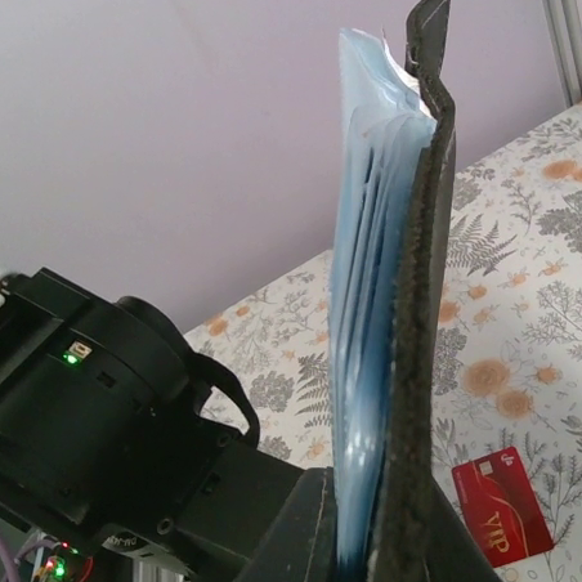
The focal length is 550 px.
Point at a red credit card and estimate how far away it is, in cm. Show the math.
Pixel: (502, 514)
Endpoints: (481, 458), (520, 559)
Size in the image = √((520 − 481)² + (559 − 458)²) = 108 px
True size ≈ 8.0 cm
Distance from the camera = focal length × true size ÷ size in the image = 550 × 8.0 ÷ 108 = 40.7 cm
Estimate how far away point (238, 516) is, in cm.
19.5
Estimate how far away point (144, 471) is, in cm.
20.0
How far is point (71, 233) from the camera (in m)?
0.706
